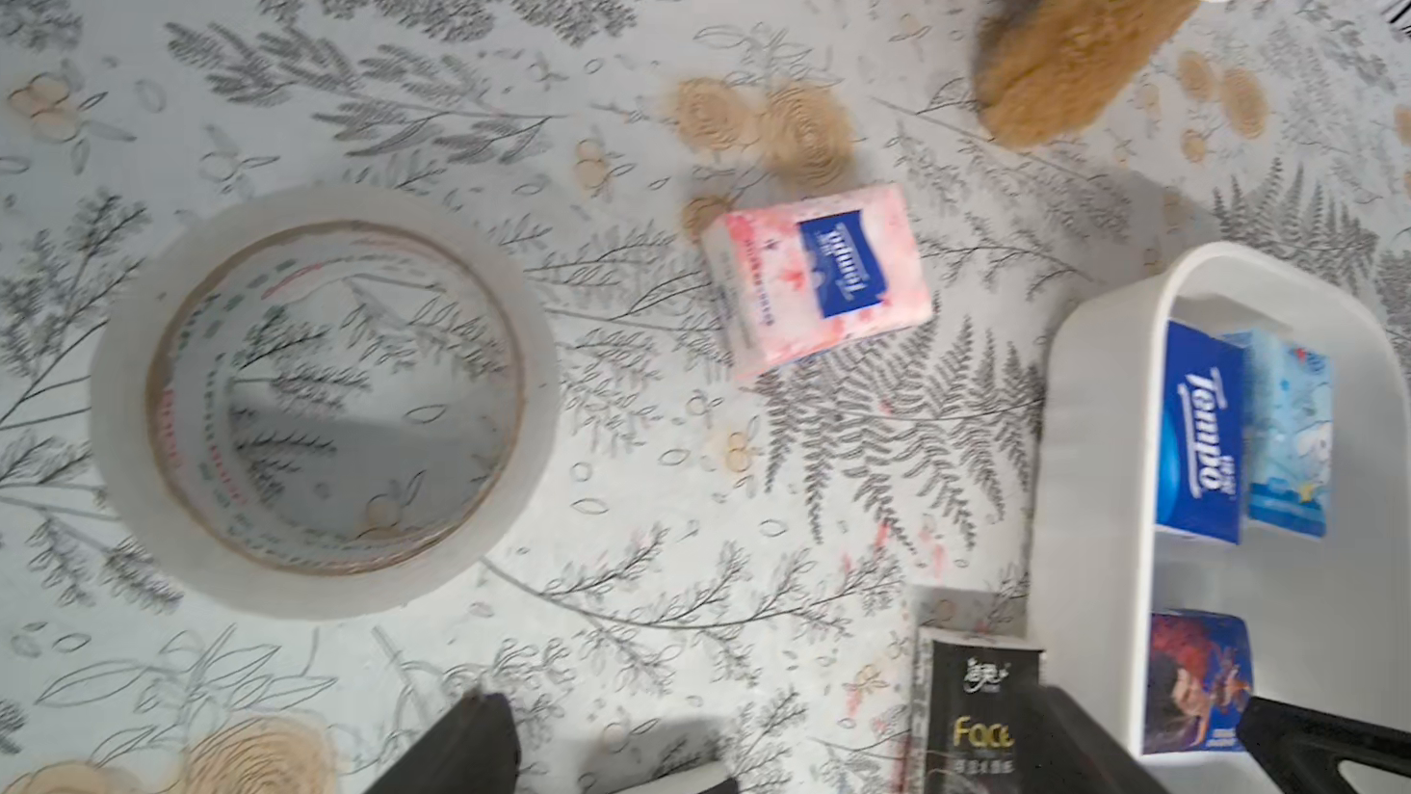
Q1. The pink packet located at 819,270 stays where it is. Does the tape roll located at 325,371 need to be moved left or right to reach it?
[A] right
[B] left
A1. [A]

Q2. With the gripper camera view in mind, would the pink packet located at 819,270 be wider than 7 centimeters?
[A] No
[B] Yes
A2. [A]

